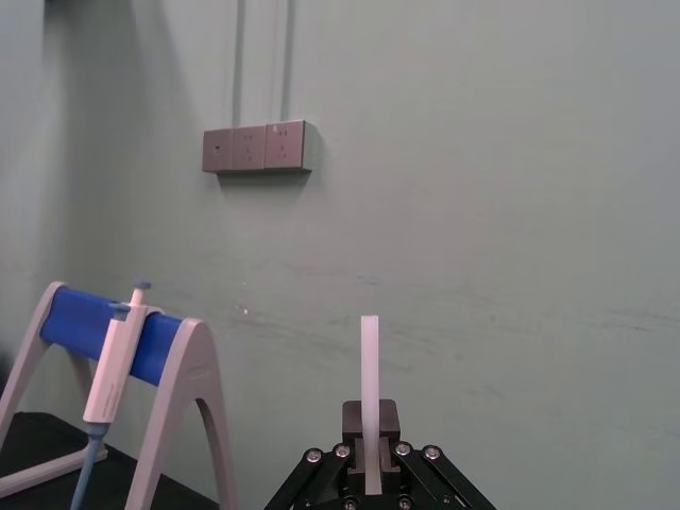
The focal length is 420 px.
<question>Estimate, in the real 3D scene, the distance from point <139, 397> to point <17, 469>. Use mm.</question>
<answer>Just about 473 millimeters.</answer>
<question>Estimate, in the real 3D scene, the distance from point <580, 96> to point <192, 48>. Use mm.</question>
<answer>Just about 819 millimeters.</answer>
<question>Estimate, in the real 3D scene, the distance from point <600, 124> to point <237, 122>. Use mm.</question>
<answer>Just about 669 millimeters.</answer>
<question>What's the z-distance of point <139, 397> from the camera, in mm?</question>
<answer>Its depth is about 1065 millimeters.</answer>
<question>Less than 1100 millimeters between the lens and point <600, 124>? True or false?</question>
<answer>True</answer>
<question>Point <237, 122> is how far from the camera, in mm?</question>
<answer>It's about 887 millimeters away.</answer>
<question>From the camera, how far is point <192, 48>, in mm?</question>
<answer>Depth: 955 millimeters.</answer>
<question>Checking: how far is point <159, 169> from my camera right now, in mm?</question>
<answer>Depth: 1016 millimeters.</answer>
